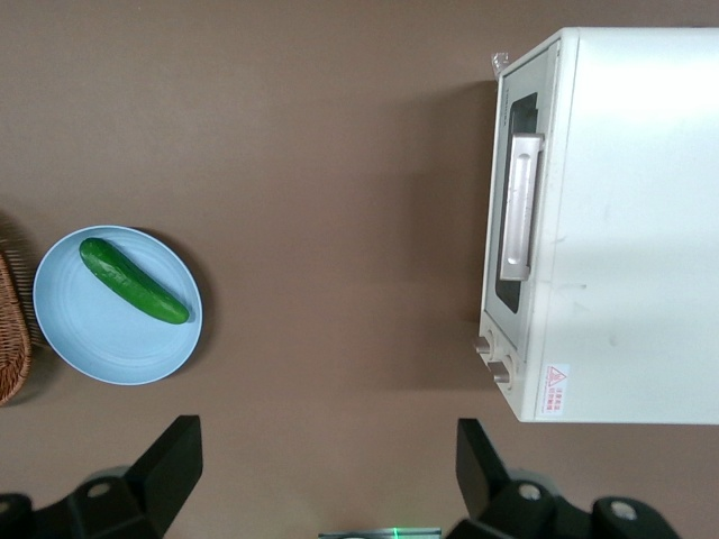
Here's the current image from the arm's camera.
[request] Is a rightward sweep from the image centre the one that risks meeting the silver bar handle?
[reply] yes
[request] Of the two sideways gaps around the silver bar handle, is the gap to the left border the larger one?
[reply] yes
